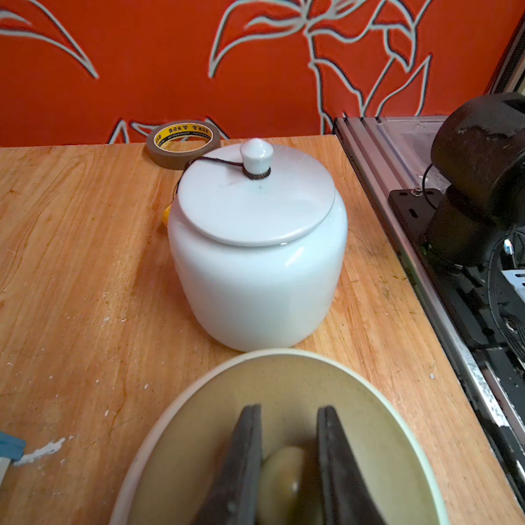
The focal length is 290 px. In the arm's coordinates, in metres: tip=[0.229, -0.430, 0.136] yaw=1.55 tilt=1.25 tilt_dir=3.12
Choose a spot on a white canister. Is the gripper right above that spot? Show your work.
White canister: at (259, 234)
Where the gripper would land: (286, 424)
Error right in the image ~ -0.015 m
Error up in the image ~ 0.090 m
Image right, in the arm's axes = (cos(yaw), sin(yaw)) = (cos(1.55), sin(1.55)) = (0.021, 1.000)
Image up, in the arm's axes = (-sin(yaw), cos(yaw)) = (-1.000, 0.021)
Move = error right * image right + error up * image up = -0.015 * (0.021, 1.000) + 0.090 * (-1.000, 0.021) = (-0.090, -0.013) m
Target = tip + move = (0.229, -0.430) + (-0.090, -0.013) = (0.139, -0.443) m
Length of the move = sqrt((-0.090)**2 + (-0.013)**2) = 0.091 m
Lined up (within 0.02 m)? 0.091 >= 0.02, so no
